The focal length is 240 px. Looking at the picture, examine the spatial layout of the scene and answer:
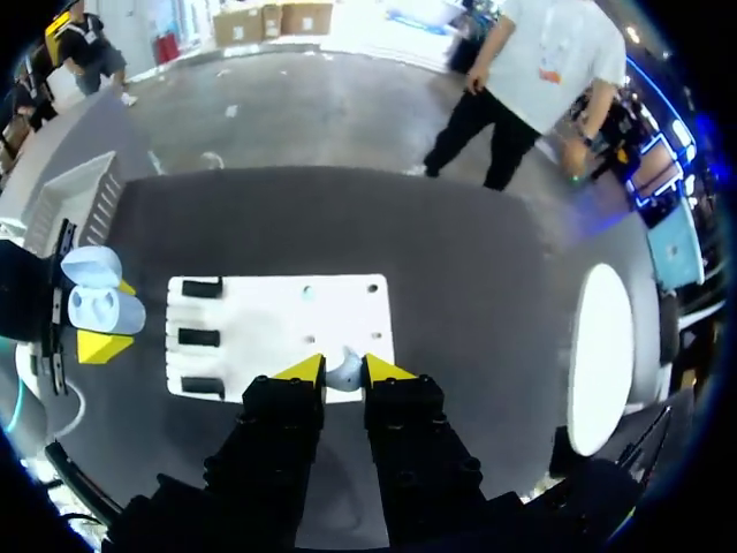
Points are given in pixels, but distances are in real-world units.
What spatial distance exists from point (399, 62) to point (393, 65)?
136 millimetres

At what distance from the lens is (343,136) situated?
1.343m

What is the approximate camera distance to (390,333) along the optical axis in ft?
0.975

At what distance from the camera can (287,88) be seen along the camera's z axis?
1.456 m

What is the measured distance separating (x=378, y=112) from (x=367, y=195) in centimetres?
149.7

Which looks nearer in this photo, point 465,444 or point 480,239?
point 465,444

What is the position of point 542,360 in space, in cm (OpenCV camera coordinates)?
(34.8, 16.8, 32.5)

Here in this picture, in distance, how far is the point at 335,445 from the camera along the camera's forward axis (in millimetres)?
248

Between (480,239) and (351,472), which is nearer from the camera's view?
(351,472)

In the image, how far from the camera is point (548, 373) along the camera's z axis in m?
0.319

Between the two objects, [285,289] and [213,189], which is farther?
[213,189]

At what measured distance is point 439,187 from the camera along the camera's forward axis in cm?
39.3

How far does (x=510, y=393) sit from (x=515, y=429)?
76 millimetres

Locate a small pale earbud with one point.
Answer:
[341, 376]

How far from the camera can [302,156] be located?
1.253m

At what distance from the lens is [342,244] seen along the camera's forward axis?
330 mm

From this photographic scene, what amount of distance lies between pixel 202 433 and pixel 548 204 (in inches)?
86.20

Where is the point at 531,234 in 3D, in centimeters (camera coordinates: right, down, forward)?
(36.4, -7.0, 40.1)
